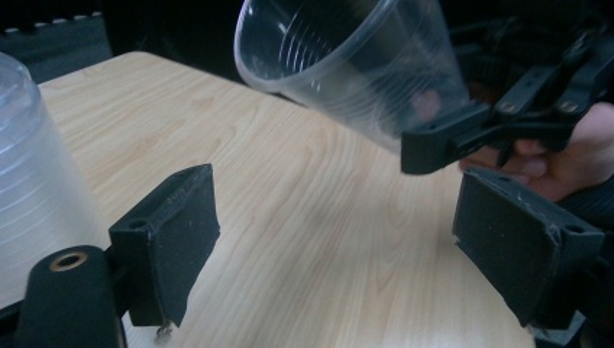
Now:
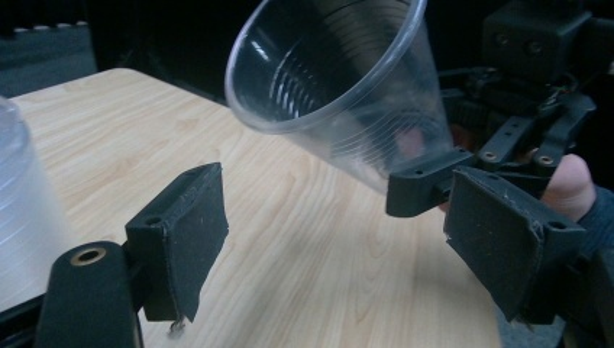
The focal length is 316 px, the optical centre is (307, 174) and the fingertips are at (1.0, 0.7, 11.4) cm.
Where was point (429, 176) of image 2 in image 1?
[443, 131]
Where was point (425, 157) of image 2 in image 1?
[439, 113]
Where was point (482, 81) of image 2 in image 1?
[501, 33]
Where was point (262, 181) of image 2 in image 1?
[280, 156]
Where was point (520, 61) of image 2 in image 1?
[543, 6]
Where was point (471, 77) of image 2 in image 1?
[489, 30]
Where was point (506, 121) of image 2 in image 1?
[526, 71]
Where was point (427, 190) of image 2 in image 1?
[442, 146]
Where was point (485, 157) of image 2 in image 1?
[503, 109]
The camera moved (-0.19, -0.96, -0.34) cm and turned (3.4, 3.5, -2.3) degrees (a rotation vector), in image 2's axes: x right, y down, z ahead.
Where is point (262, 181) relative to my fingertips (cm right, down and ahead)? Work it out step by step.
Same point in image 1: (280, 156)
Lens distortion: small
Without the rotation = (280, 156) rotated by (-3.4, -3.5, 2.3) degrees = (261, 173)
Disparity in y = 173 - 181 = -8 px, too small to triangulate
Estimated depth ≈ 37.5 cm
Right of the camera = (x - centre x) * depth / focal length = (262 - 307) * 37.5 / 316 = -5.3 cm
Down from the camera = (y - centre y) * depth / focal length = (181 - 174) * 37.5 / 316 = 0.8 cm
Offset = (right, down, depth) - fingertips = (-5.3, 0.8, 37.5) - (1.0, 0.7, 11.4) = (-6.3, 0.1, 26.1) cm
Would the fingertips close on that exact spot? no
